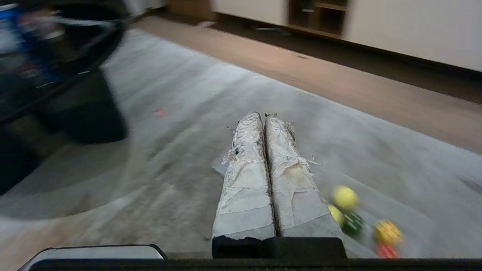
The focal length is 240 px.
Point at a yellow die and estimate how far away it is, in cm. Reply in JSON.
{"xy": [387, 233], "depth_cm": 63.1}
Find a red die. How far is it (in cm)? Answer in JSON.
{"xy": [385, 250], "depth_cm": 61.4}
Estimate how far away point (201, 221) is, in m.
0.756
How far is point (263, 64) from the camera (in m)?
1.368
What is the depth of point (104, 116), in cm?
92.7
